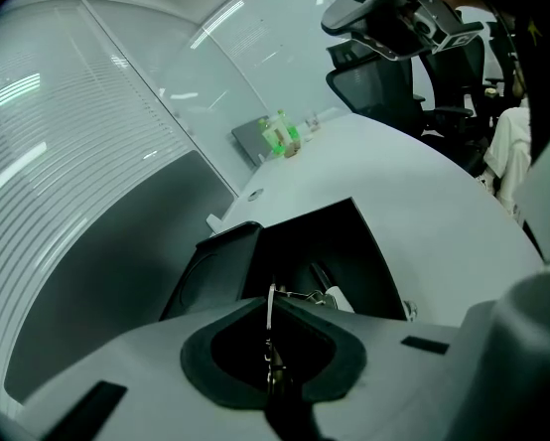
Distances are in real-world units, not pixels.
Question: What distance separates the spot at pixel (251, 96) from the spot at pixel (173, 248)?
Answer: Approximately 150.5 centimetres

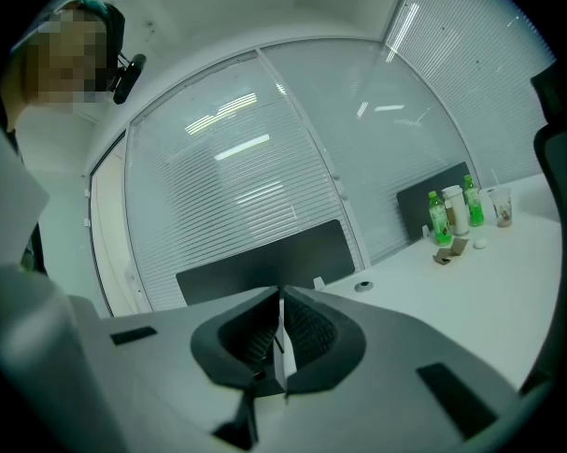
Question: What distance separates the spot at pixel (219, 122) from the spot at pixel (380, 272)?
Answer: Approximately 104.3 centimetres

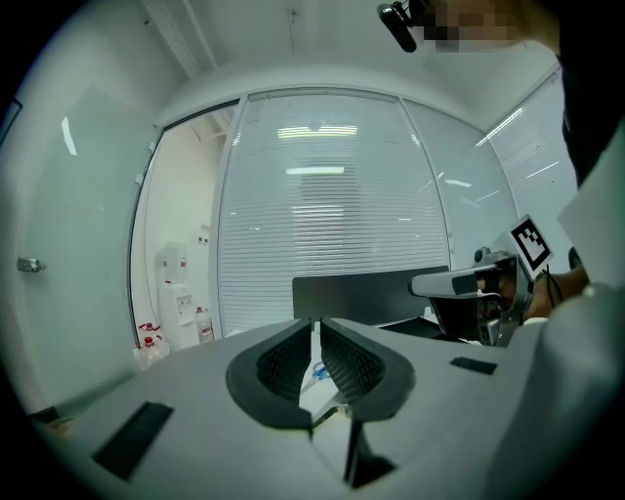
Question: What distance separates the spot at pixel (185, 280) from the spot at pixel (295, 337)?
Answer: Approximately 194.1 centimetres

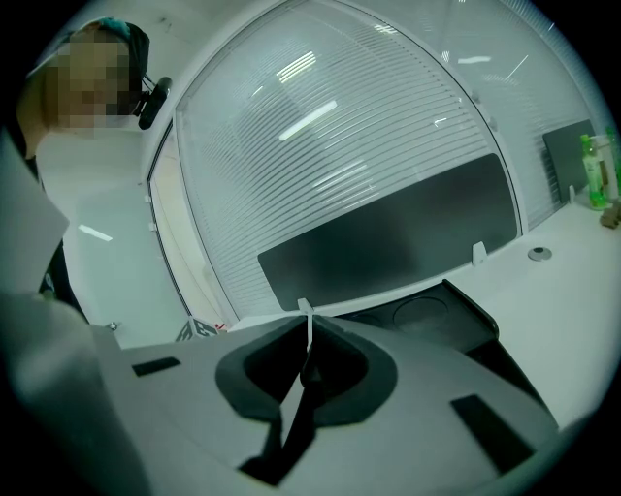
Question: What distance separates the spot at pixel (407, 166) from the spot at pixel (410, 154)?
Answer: Approximately 3.5 centimetres

